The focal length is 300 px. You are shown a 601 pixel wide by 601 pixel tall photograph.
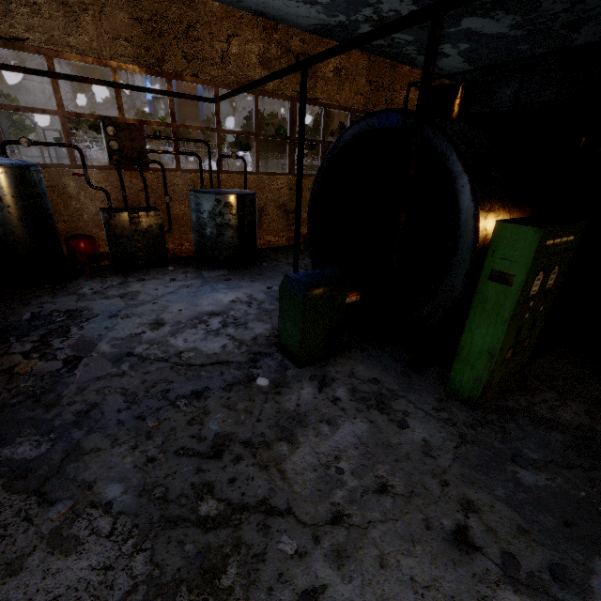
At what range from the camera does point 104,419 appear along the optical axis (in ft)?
12.0

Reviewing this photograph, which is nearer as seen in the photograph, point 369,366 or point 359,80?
point 369,366

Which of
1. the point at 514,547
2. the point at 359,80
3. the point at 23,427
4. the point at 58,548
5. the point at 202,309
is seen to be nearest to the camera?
the point at 58,548

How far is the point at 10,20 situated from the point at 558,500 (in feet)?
40.2

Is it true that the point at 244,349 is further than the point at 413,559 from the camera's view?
Yes

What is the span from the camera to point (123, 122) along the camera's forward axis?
767cm

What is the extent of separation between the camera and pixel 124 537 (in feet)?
8.26

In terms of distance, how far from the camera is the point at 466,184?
362 cm

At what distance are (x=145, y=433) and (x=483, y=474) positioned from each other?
3777 mm

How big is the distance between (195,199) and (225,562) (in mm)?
8169

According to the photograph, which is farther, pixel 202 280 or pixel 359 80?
pixel 359 80

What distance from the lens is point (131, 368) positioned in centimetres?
455

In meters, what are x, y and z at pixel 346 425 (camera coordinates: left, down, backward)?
(-0.57, 1.56, -3.73)

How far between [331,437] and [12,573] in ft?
9.45

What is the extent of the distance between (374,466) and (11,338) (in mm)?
5991

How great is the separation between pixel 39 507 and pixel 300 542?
235cm

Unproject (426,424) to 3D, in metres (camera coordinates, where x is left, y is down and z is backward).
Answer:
(-1.60, 1.58, -3.81)

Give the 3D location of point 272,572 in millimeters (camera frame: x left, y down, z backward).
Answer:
(217, 2126, -2350)

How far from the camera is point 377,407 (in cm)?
405

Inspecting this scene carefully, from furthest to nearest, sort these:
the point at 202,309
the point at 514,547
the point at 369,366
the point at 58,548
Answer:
the point at 202,309
the point at 369,366
the point at 514,547
the point at 58,548

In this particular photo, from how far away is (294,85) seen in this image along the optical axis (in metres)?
10.1

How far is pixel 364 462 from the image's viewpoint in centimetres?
327

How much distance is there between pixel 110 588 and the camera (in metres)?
2.22
